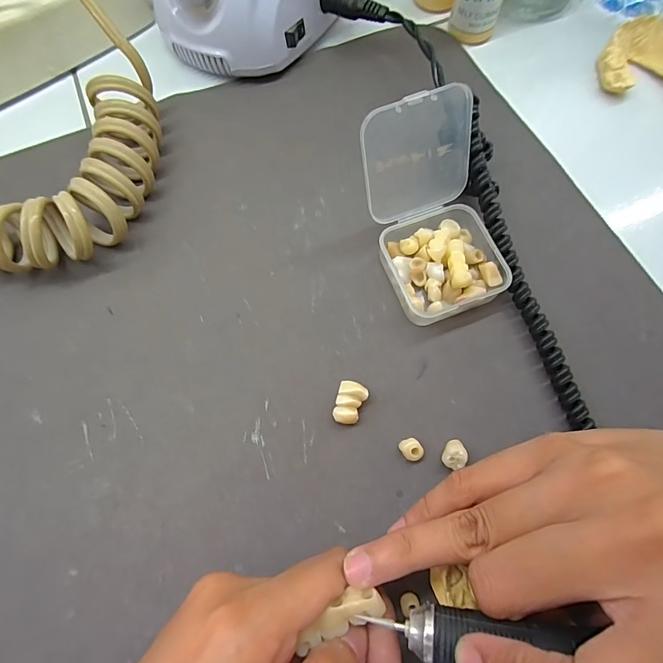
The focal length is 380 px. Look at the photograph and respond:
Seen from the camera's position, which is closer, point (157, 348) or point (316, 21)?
point (157, 348)

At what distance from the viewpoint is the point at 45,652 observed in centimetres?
15.6

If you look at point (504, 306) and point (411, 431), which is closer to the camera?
point (411, 431)

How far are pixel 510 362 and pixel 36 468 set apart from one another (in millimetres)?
238

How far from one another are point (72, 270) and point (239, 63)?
0.169 meters

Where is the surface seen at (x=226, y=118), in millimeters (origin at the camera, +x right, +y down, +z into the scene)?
(-70, -141, 252)

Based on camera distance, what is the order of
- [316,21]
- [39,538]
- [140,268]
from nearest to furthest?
[39,538] → [140,268] → [316,21]

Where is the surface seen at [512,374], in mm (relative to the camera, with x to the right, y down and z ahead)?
(91, 22, 191)

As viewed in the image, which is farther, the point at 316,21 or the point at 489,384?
the point at 316,21

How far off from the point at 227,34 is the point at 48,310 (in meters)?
0.198

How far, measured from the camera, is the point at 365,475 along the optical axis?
17.8 cm

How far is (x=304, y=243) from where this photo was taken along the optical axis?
0.220 metres

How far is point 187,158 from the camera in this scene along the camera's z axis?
23.6 cm

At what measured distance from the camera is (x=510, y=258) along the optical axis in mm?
196

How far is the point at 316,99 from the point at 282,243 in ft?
0.381

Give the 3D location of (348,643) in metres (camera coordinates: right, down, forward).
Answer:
(0.006, 0.105, 0.128)

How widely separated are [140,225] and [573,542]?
0.248 meters

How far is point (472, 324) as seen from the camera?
7.89 inches

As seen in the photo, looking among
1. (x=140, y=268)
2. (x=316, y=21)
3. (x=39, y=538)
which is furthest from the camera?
(x=316, y=21)

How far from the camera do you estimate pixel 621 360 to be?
0.191 metres

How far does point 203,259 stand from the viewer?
0.212 meters

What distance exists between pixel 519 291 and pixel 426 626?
152 millimetres

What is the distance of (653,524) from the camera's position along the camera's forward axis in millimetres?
97
